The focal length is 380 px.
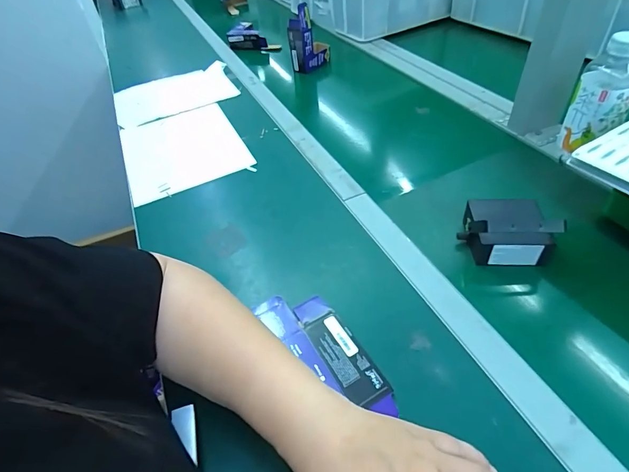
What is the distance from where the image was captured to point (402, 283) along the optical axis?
1.550ft

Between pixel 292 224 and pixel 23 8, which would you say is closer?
pixel 292 224

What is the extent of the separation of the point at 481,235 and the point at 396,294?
121 mm

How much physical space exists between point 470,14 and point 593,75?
642mm

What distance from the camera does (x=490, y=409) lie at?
0.369m

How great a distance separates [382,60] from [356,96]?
0.180m

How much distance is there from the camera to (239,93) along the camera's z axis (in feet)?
2.854

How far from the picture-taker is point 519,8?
0.937 meters

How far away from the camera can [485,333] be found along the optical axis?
1.371ft

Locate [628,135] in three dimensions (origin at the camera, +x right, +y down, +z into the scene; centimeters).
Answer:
(37.2, -12.0, 45.3)

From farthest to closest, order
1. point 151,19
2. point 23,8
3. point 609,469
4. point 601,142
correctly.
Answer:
1. point 151,19
2. point 23,8
3. point 601,142
4. point 609,469

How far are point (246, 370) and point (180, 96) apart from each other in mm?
811

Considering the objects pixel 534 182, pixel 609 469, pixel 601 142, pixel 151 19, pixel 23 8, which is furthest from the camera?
pixel 151 19

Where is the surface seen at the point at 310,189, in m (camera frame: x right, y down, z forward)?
(-0.006, -0.075, 0.599)

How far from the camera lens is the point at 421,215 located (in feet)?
1.907

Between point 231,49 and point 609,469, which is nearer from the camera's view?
point 609,469

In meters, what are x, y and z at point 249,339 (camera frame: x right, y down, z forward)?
(-0.053, 0.083, 0.321)

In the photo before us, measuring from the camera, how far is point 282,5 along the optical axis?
138.2cm

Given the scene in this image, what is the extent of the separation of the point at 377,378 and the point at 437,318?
0.324ft

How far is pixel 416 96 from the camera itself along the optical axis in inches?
34.17

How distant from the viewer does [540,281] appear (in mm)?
478

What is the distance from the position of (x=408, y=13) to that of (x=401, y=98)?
0.926ft

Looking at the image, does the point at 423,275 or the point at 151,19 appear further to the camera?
the point at 151,19
